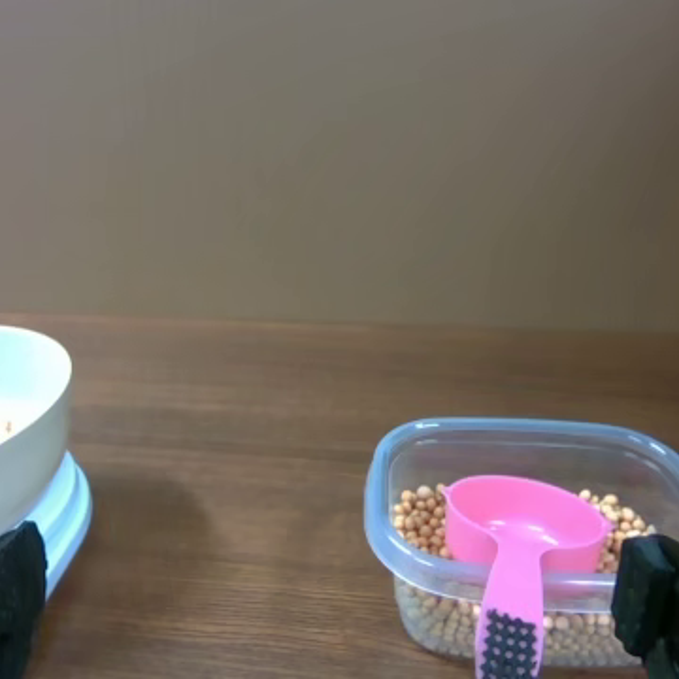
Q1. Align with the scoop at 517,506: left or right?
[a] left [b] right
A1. b

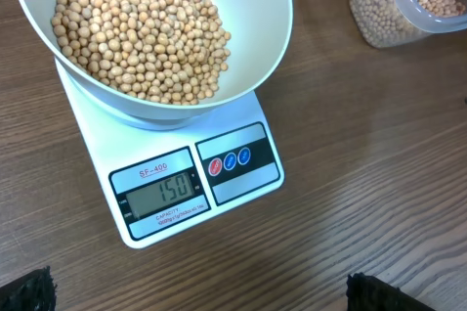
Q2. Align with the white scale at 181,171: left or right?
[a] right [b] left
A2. b

